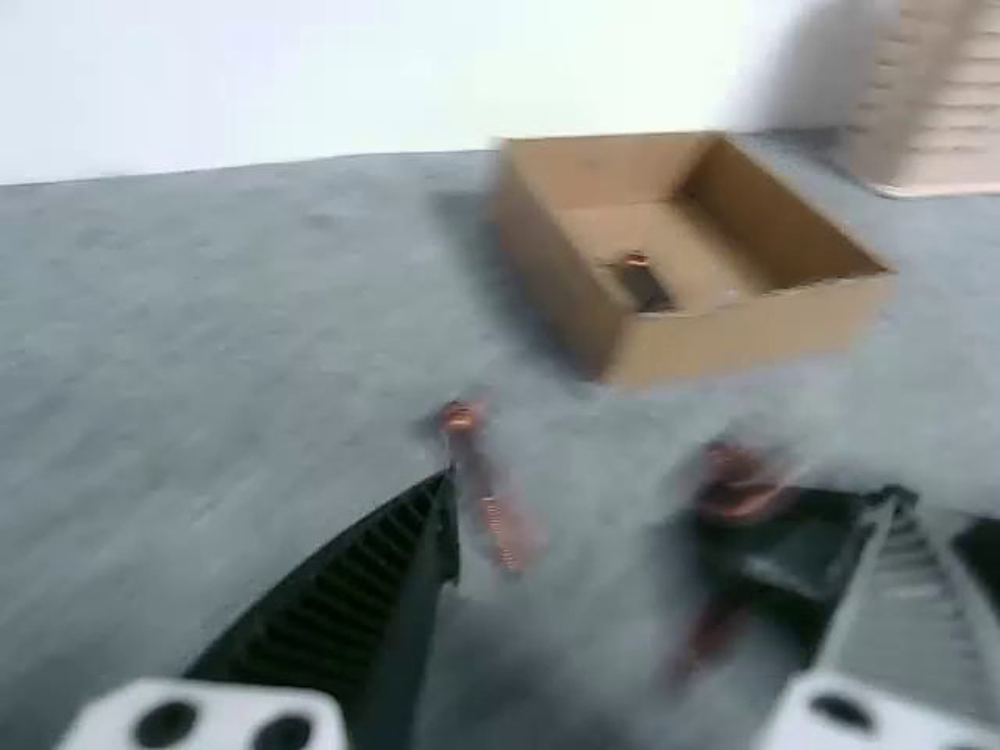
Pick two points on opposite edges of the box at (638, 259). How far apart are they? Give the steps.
True span ≈ 18.2 cm
Edge pixels: (516, 265), (864, 250)
Apparent span = √((864 - 516)² + (265 - 250)²) = 348 px
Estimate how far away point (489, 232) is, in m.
0.373
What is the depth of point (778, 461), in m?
0.291
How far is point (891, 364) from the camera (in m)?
0.341
